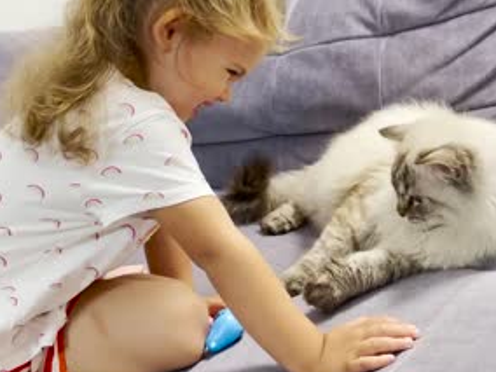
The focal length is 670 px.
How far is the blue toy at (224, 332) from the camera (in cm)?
105.3
